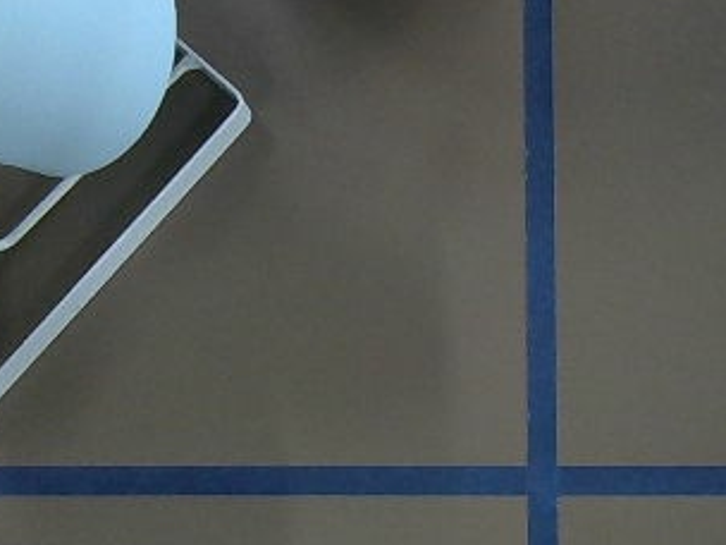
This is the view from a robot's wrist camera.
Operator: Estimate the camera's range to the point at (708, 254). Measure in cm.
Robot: That's 36.2 centimeters.
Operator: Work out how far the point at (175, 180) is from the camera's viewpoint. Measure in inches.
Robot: It's roughly 14.8 inches from the lens.
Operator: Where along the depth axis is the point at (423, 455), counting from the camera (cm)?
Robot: Roughly 35.9 centimeters from the viewpoint.
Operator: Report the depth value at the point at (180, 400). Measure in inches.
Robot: 14.6 inches, roughly.
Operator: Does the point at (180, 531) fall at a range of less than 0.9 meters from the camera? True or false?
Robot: true
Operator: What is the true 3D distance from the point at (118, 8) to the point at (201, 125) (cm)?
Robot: Around 10.6 centimeters, point to point.
